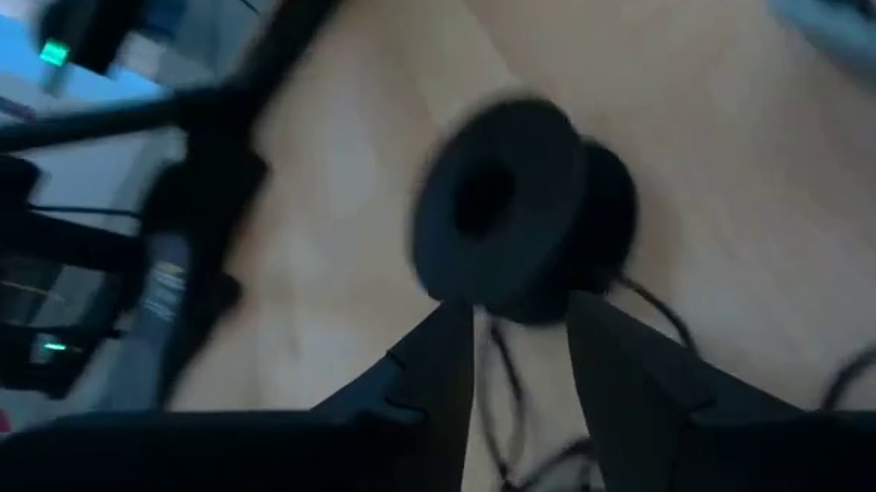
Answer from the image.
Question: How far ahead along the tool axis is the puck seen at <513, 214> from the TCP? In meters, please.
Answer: around 0.030 m

